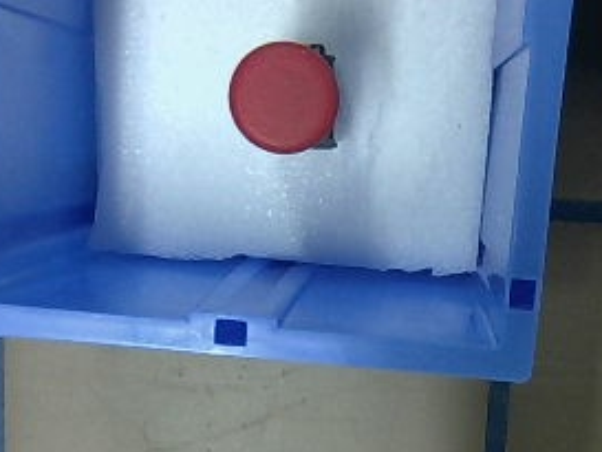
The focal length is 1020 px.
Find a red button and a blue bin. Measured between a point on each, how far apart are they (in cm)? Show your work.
Red button: at (285, 100), depth ≈ 35.2 cm
Blue bin: at (16, 272), depth ≈ 37.2 cm
Offset in the image plane ≈ 11.6 cm
Depth offset = 37.2 − 35.2 = 2.0 cm
Straight-line distance = √(offset in the image plane² + depth offset²) = √(11.6² + 2.0²) = 11.8 cm
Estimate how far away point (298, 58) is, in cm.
35.1
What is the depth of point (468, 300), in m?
0.42
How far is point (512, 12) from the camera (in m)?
0.38
